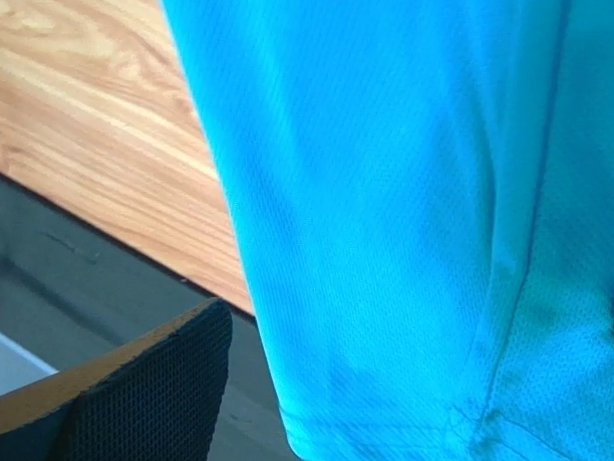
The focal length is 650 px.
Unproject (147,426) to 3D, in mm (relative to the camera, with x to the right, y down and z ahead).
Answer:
(-25, 31, 111)

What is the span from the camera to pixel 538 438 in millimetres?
163

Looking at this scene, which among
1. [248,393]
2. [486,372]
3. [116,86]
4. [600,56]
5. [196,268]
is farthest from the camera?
[248,393]

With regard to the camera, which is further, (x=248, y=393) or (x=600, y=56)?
(x=248, y=393)

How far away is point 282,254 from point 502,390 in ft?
0.230

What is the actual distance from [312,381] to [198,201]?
0.069 meters

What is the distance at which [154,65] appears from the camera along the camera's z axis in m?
0.197

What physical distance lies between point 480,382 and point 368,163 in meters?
0.065

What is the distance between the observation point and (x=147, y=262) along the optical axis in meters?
0.260

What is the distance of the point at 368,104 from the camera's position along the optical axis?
0.482 feet

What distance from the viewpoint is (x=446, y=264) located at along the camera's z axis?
0.506 ft

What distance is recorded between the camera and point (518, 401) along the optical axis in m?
0.161

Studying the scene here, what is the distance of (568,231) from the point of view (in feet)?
0.438

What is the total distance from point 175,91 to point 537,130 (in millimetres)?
112

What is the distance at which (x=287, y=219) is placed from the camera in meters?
0.177

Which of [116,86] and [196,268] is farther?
[196,268]

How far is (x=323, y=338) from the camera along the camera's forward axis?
18.9cm

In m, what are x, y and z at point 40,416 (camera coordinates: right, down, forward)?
(-0.033, 0.023, 0.089)

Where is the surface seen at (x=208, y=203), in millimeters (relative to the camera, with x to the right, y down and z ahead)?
(-30, -9, 217)

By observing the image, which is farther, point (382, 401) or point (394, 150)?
point (382, 401)

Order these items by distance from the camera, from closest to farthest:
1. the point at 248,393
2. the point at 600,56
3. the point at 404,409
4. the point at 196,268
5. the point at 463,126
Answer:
the point at 600,56
the point at 463,126
the point at 404,409
the point at 196,268
the point at 248,393

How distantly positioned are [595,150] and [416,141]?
0.129 ft
